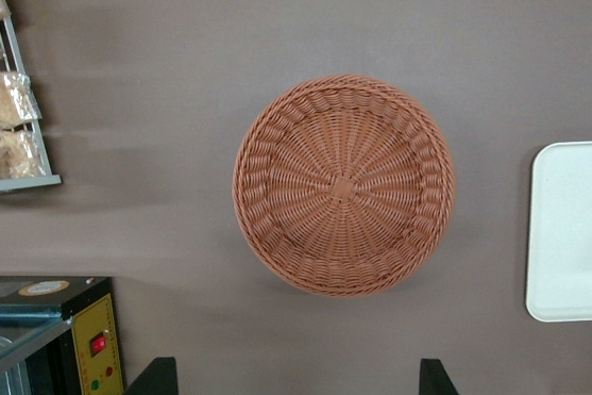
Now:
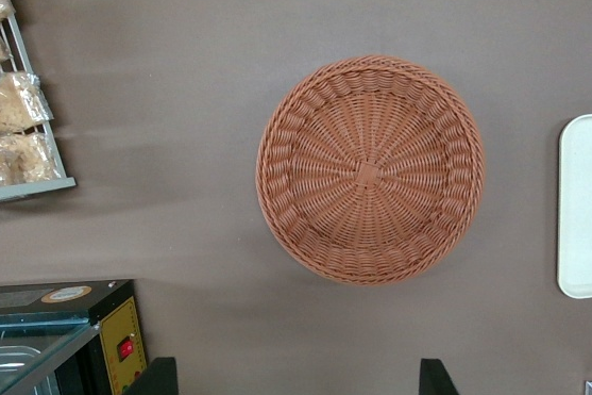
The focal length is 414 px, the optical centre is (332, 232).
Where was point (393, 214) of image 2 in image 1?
[366, 229]
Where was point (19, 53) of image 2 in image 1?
[12, 54]
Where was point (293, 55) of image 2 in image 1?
[277, 70]
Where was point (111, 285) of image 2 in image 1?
[88, 282]
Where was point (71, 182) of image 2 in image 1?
[57, 180]
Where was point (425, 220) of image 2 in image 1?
[397, 236]
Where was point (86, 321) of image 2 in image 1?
[59, 315]
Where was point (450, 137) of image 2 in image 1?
[423, 157]
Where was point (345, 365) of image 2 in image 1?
[314, 374]
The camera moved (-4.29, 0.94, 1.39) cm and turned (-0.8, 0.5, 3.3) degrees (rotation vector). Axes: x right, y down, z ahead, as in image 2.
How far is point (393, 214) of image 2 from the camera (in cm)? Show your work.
Match in image 1: (366, 229)
Lens distortion: small
Corrected for the turn = (366, 229) rotated by (0.8, -0.5, -3.3) degrees = (362, 221)
Disparity in x = 362 - 393 = -31 px
Pixels from centre = 362 - 332 = 30 px
Depth = (focal length · move right - pixels from centre · move ahead) / disparity = (414 · (-4.29) - 30 · 1.39) / (-31) = (-1776.06 - 41.7) / (-31) = -1817.76 / (-31) = 58.6 cm
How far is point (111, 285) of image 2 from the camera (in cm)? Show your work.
Match in image 1: (88, 282)
Lens distortion: small
Corrected for the turn = (88, 282) rotated by (0.8, -0.5, -3.3) degrees = (87, 290)
Disparity in x = 87 - 111 = -24 px
Pixels from centre = 87 - 332 = -245 px
Depth = (focal length · move right - pixels from centre · move ahead) / disparity = (414 · (-4.29) - (-245) · 1.39) / (-24) = (-1776.06 - (-340.55)) / (-24) = -1435.51 / (-24) = 59.8 cm
